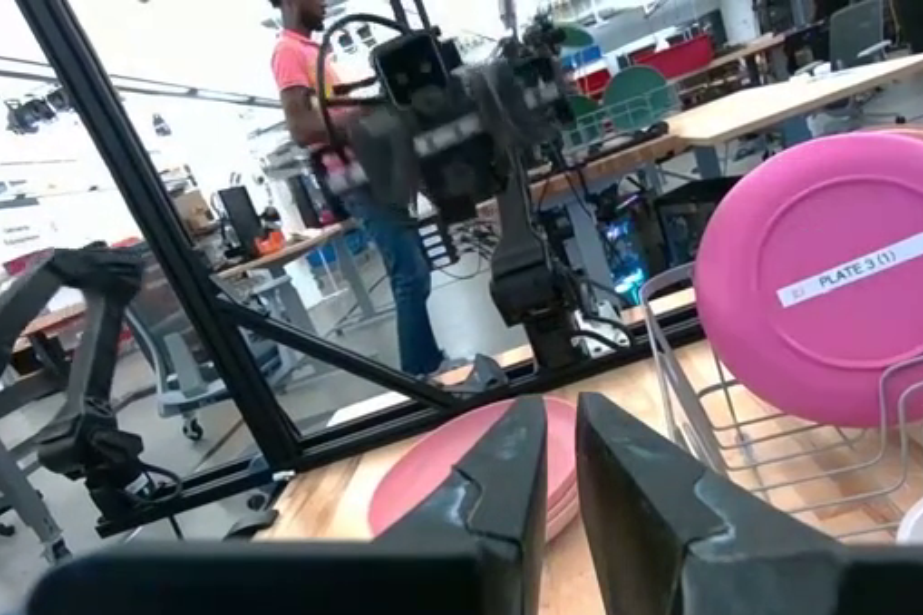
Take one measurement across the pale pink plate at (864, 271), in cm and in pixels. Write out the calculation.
Real size ≈ 14.9 cm
Edge pixels: (787, 150), (914, 358)
Size in the image = √((914 − 787)² + (358 − 150)²) = 244 px
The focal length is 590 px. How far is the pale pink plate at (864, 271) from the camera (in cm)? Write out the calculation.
Distance from the camera = focal length × real size ÷ size in the image = 590 × 14.9 ÷ 244 = 36.0 cm
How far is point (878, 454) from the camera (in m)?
0.377
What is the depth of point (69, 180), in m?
3.978
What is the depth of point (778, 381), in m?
0.377
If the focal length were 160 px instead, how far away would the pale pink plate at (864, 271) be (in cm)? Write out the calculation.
Distance from the camera = focal length × real size ÷ size in the image = 160 × 14.9 ÷ 244 = 9.8 cm
